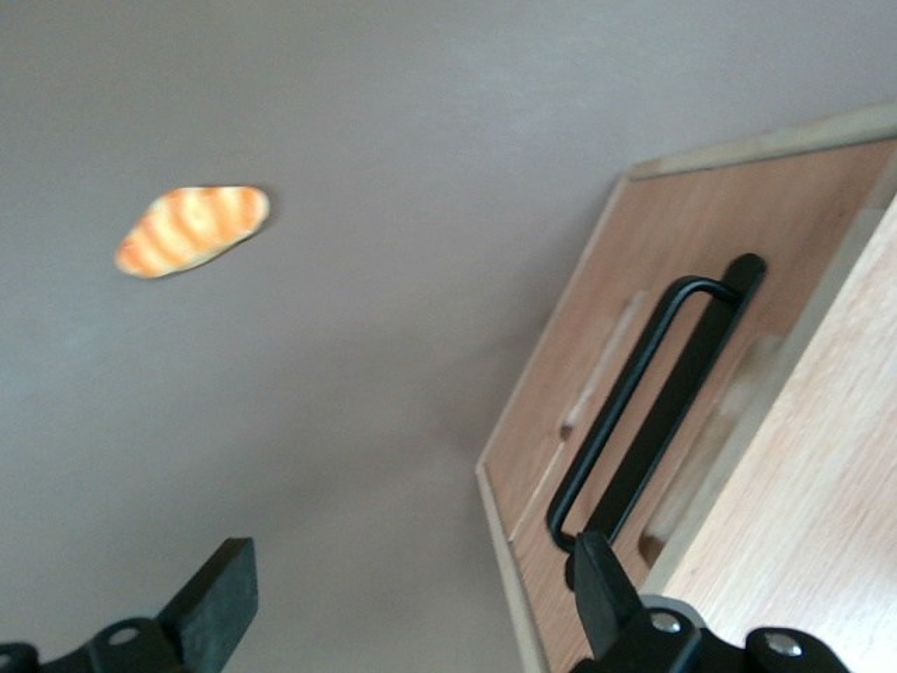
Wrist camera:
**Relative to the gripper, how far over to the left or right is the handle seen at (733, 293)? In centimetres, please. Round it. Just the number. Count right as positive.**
15

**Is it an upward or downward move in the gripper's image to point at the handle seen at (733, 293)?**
up

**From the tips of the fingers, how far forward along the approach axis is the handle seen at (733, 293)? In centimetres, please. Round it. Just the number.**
12

